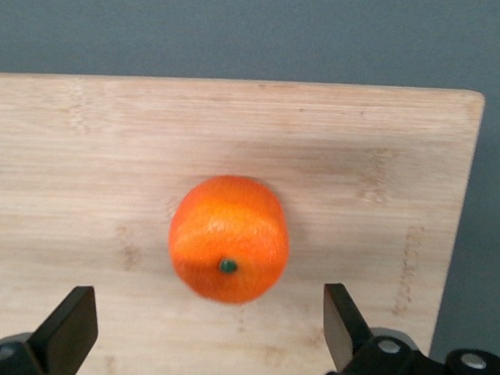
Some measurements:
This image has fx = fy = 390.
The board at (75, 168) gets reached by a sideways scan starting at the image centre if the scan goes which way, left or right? left
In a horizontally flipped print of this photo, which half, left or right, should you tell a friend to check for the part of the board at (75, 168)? right
